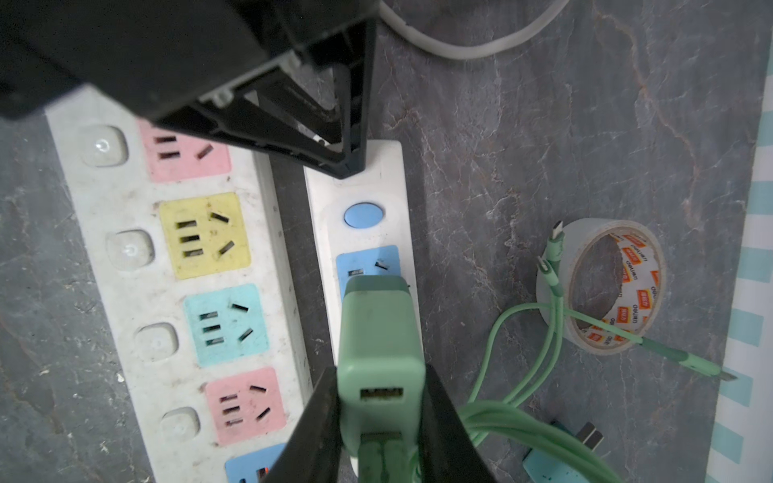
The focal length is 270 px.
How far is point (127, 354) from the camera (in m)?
0.126
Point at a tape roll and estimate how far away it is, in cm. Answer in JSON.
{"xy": [632, 314], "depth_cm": 20.8}
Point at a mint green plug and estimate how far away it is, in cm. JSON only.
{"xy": [382, 354], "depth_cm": 8.3}
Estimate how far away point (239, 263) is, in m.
0.132
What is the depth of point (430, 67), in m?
0.169
